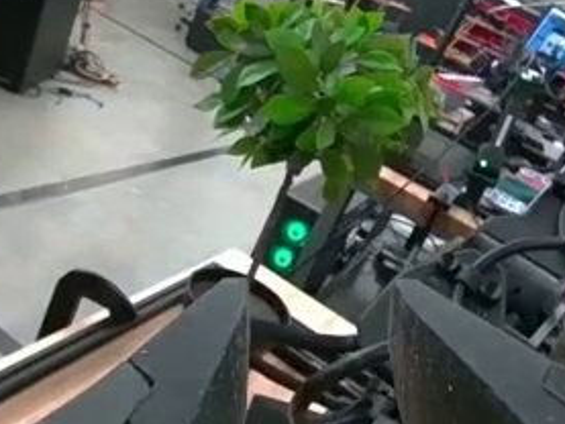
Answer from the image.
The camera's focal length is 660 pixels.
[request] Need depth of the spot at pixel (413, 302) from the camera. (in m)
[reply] 0.100
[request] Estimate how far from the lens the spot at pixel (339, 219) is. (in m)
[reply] 2.267
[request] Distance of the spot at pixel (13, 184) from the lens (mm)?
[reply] 2844
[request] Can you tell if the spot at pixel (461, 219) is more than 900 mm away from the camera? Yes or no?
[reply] Yes
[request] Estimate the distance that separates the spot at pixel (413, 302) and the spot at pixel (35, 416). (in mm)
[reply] 588
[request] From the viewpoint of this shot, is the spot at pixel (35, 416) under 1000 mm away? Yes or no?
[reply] Yes
